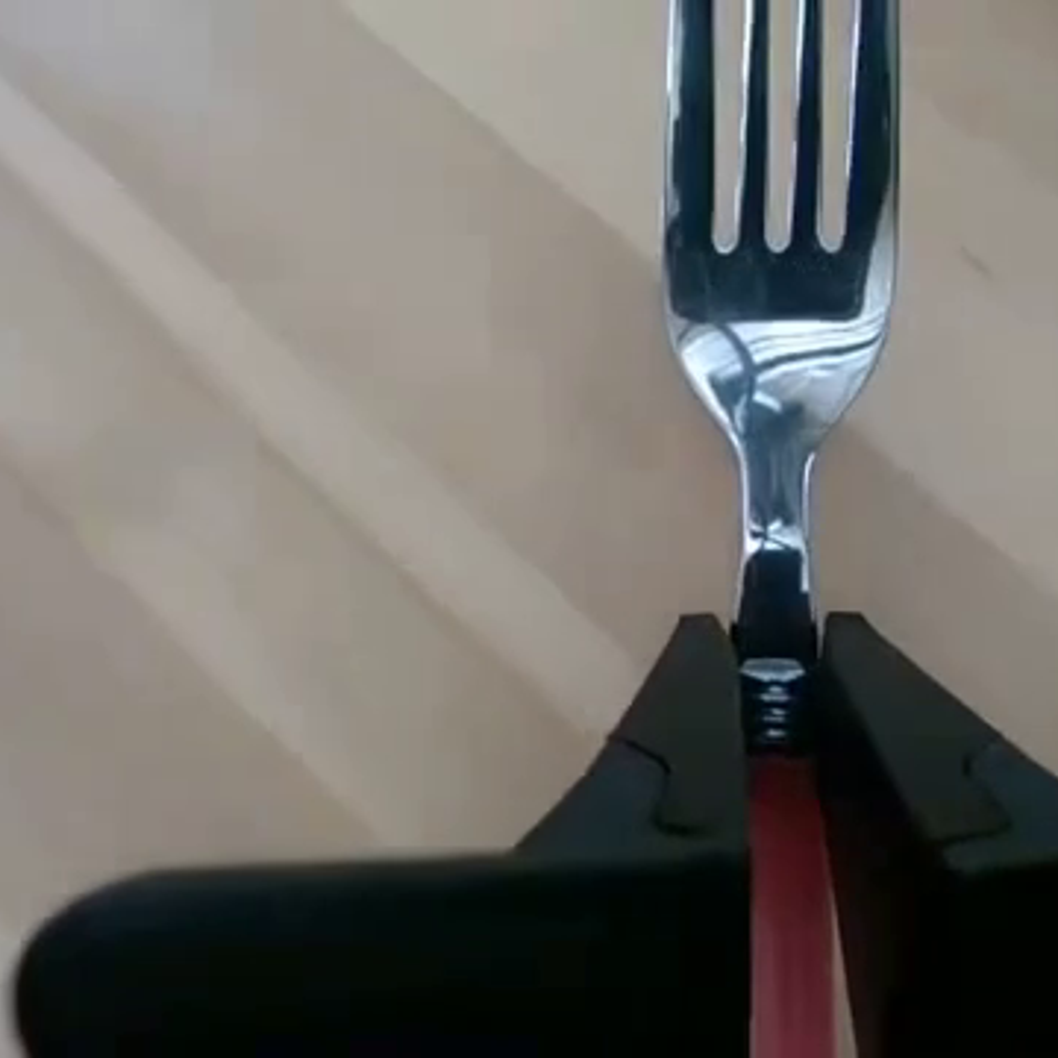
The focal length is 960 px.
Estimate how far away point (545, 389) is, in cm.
14.9
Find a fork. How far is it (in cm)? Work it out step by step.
Pixel: (774, 307)
Endpoints: (685, 372), (867, 375)
Apparent span = √((867 - 685)² + (375 - 372)²) = 182 px
Real span ≈ 2.1 cm
Depth = focal length · real span / apparent span = 960 · 2.1 / 182 = 11.1 cm
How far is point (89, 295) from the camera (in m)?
0.16
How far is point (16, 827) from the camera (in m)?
0.15
